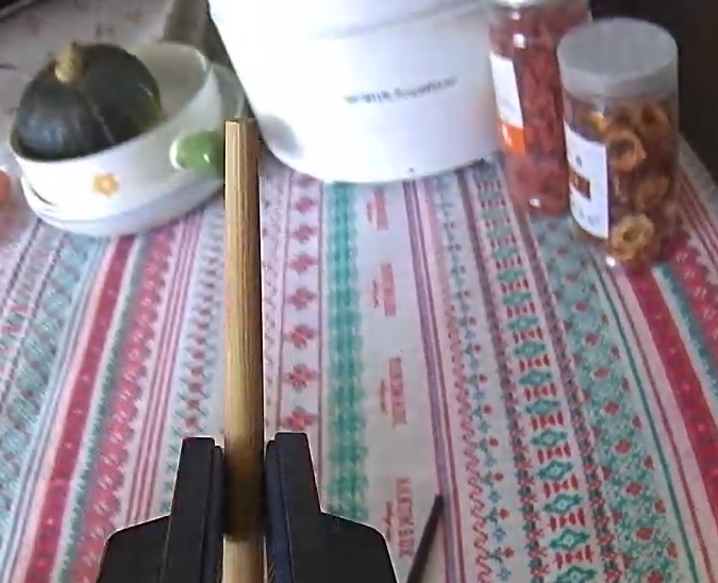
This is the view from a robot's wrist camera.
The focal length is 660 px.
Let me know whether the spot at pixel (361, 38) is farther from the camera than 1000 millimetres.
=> No
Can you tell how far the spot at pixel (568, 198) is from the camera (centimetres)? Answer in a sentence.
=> The z-distance from the camera to the spot at pixel (568, 198) is 44.2 centimetres.
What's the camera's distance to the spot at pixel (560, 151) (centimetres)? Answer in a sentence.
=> The distance from the camera to the spot at pixel (560, 151) is 42.2 centimetres.
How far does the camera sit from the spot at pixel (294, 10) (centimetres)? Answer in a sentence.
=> In camera coordinates, the spot at pixel (294, 10) has a depth of 42.0 centimetres.
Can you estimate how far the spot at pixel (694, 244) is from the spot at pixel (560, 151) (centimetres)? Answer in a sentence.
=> The distance from the spot at pixel (560, 151) to the spot at pixel (694, 244) is 9.4 centimetres.
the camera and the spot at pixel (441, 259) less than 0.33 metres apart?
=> No
